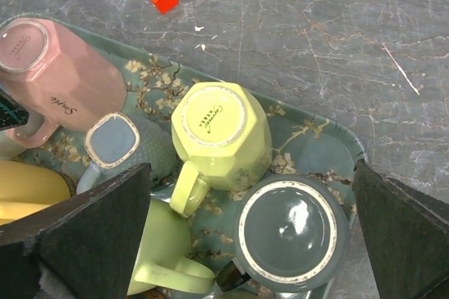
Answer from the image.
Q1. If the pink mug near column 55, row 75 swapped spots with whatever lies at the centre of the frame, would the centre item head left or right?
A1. left

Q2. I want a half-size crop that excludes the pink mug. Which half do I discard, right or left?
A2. left

